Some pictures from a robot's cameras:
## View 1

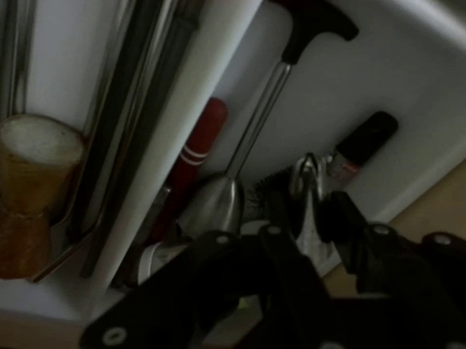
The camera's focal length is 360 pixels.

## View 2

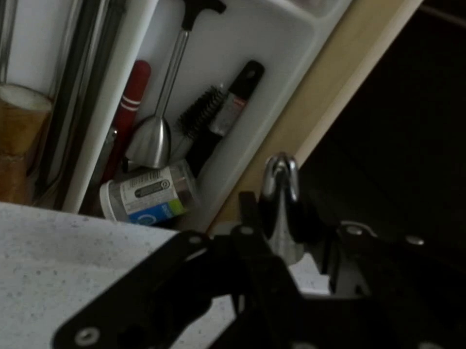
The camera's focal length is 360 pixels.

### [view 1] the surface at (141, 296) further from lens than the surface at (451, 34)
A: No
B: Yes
A: No

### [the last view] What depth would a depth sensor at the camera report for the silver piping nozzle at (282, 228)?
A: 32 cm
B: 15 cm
B: 15 cm

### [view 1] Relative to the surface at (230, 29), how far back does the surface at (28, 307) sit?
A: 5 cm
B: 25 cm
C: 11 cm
C: 11 cm

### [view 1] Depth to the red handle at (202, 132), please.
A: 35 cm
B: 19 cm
B: 19 cm

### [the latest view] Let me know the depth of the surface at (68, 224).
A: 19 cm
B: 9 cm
A: 19 cm

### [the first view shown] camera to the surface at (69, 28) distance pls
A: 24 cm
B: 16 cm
B: 16 cm

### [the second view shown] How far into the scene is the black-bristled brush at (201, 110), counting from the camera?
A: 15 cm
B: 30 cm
B: 30 cm

